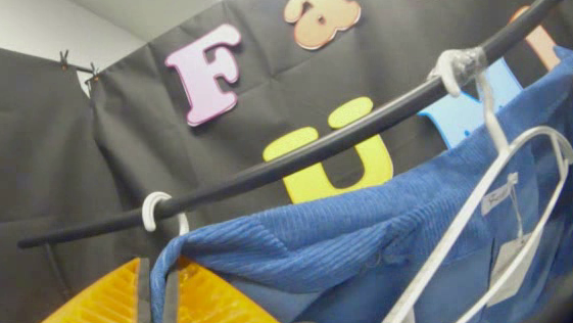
real distance the black rail at pixel (311, 149) to point (21, 10) = 178 cm
real distance point (155, 42) to point (11, 317) = 112 cm
real distance point (135, 43) to point (221, 173) = 203 cm
